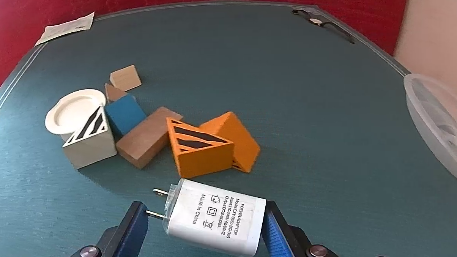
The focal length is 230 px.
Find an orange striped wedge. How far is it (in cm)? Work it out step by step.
Position in the image: (200, 149)
Endpoints: (171, 149), (224, 138)
Size in pixels = sqrt((224 - 171)^2 + (149 - 138)^2) = 54 px
Actual size ≈ 3.8 cm
Depth = focal length * actual size / size in pixels = 230 * 3.8 / 54 = 16.2 cm
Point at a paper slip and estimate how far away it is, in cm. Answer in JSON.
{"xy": [65, 28], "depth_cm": 43.8}
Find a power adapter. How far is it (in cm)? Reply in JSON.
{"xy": [213, 221], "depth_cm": 10.1}
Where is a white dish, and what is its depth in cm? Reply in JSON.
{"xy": [73, 111], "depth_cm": 20.5}
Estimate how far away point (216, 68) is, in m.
0.288
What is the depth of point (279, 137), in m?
0.206
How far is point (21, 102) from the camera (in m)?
0.255
